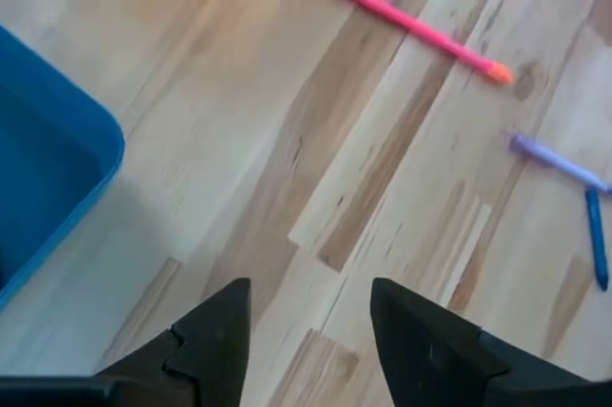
- Which sideways direction, as seen in the image, moves the gripper away from the purple pen at x=523, y=144?
- left
- Give the horizontal direction the pink pencil at x=496, y=70 has to move in to be centred in the image.
- left
- Which way does the pink pencil at x=496, y=70 have to go in the picture to reach the purple pen at x=523, y=144? Up or down?
- down
